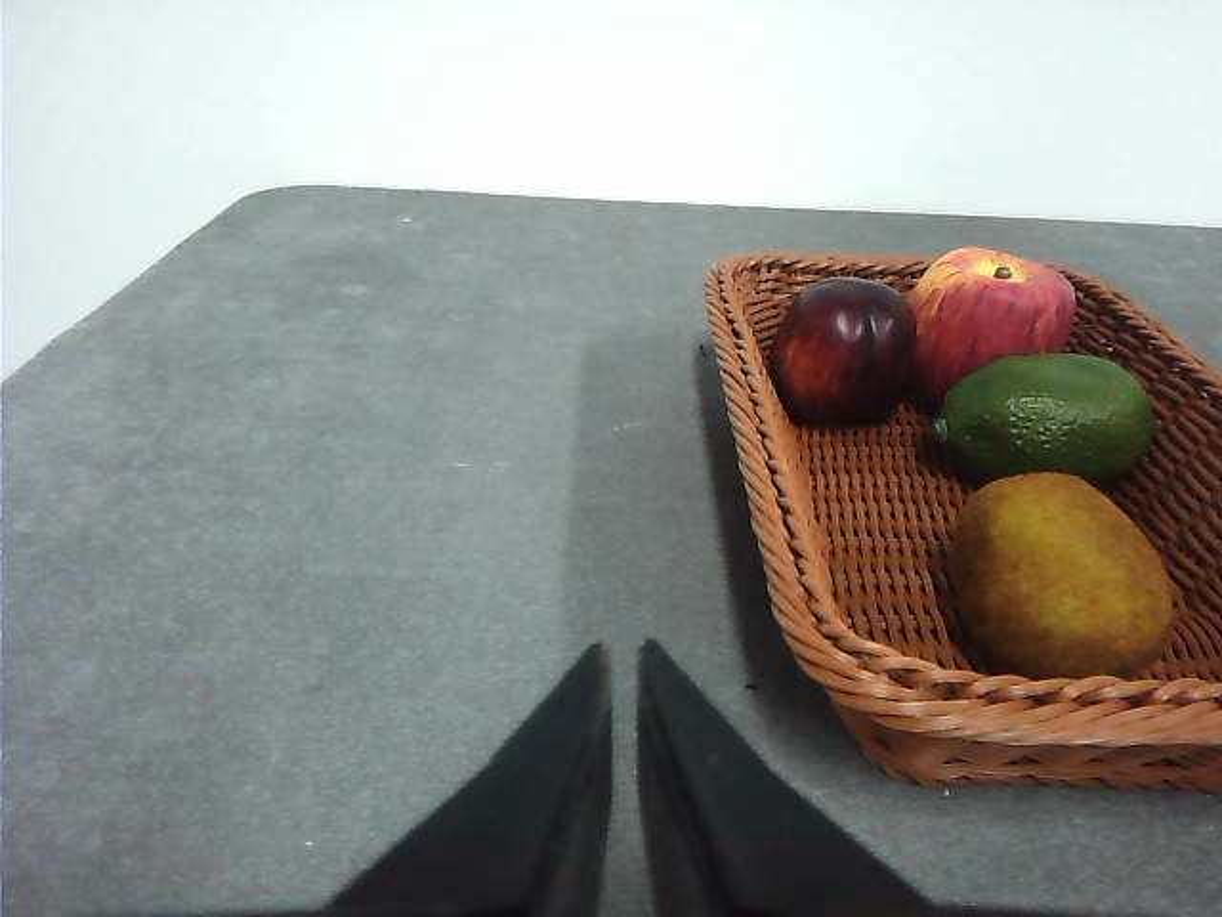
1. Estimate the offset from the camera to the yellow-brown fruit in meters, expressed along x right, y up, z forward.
[0.124, -0.033, 0.248]
